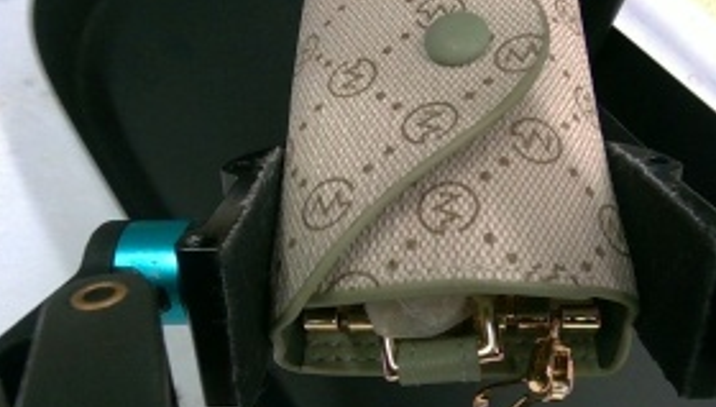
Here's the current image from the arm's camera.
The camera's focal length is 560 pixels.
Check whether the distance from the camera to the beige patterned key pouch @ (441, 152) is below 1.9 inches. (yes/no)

No.

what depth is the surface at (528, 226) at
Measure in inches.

About 3.2 inches.

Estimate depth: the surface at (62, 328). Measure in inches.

About 2.6 inches.

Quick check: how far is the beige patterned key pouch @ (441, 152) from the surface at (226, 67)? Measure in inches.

About 5.5 inches.

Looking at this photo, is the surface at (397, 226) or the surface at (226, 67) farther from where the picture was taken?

The surface at (226, 67).

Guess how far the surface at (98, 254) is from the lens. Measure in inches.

About 3.3 inches.

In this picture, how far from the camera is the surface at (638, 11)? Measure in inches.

About 9.2 inches.

